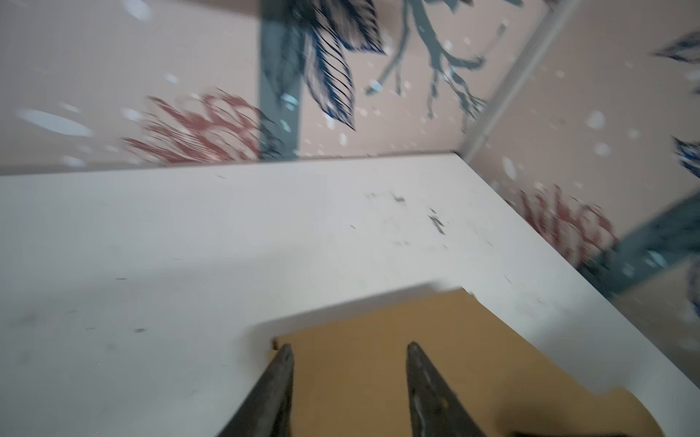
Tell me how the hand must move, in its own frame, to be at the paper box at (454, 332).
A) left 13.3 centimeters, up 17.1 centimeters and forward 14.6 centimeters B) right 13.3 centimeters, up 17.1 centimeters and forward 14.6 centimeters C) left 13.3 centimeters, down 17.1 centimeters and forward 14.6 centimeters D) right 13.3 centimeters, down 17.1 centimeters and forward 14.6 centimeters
D
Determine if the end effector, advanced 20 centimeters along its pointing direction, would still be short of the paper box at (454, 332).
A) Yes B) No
B
